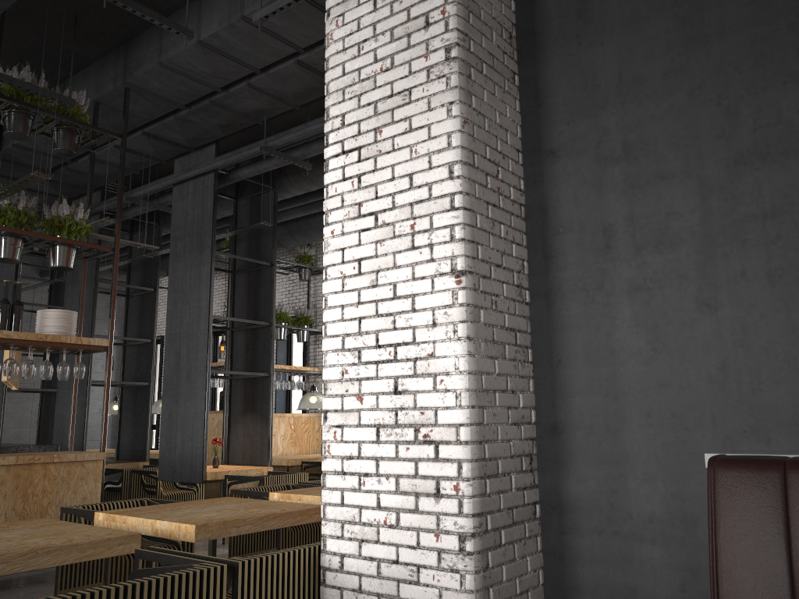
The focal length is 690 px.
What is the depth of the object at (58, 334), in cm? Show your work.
Opposite edges: (40, 333), (75, 335)
Actual span ≈ 31.7 cm
Span in pixels = √((75 − 40)² + (335 − 333)²) = 35 px
Distance = focal length × actual span ÷ span in pixels = 690 × 31.7 ÷ 35 = 624.9 cm
